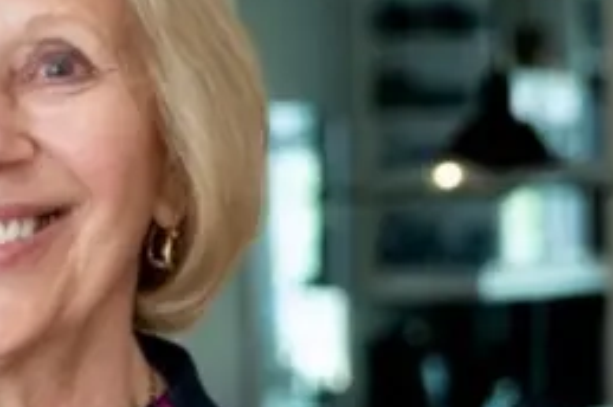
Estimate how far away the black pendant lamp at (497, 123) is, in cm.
404.3
